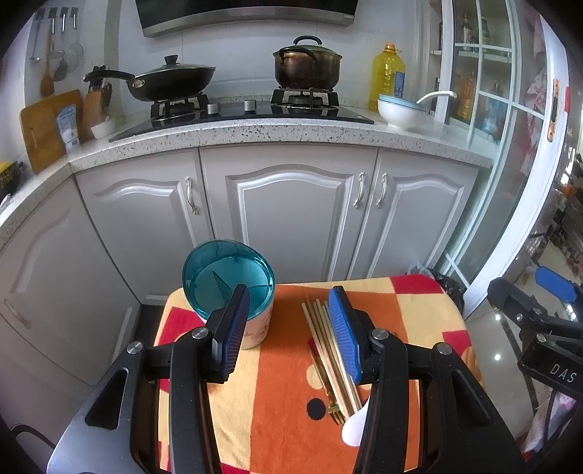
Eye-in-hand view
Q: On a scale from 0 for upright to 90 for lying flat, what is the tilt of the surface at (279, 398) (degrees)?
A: roughly 90 deg
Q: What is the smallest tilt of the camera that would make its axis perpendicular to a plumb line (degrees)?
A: roughly 39 deg
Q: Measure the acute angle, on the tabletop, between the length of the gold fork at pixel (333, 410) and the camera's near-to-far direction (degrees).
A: roughly 17 deg
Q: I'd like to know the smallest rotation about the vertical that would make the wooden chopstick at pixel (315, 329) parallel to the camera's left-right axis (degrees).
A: roughly 76 deg
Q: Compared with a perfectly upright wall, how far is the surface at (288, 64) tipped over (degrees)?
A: roughly 19 deg
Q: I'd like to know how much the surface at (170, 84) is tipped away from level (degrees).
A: roughly 54 deg
